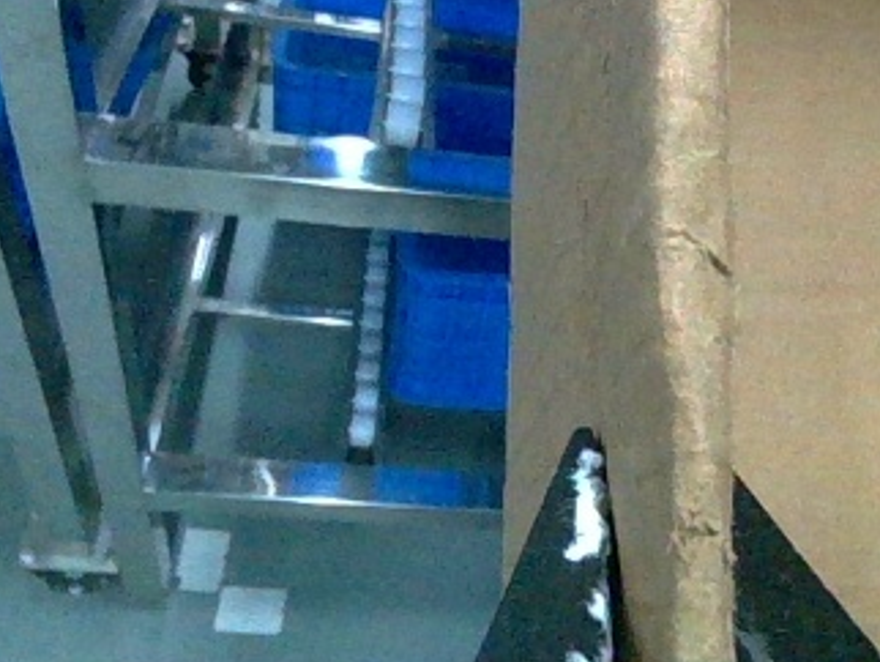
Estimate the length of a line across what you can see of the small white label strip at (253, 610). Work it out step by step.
Real span ~ 6.6 cm
Edge pixels: (218, 608), (283, 613)
Span in pixels = sqrt((283 - 218)**2 + (613 - 608)**2) = 65 px
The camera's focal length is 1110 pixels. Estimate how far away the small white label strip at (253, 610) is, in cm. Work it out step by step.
Distance = focal length * real span / span in pixels = 1110 * 6.6 / 65 = 112.7 cm
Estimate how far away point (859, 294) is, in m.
0.273
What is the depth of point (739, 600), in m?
0.071
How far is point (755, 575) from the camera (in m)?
0.073
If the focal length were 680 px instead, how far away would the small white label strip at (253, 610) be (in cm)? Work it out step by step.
Distance = focal length * real span / span in pixels = 680 * 6.6 / 65 = 69.0 cm
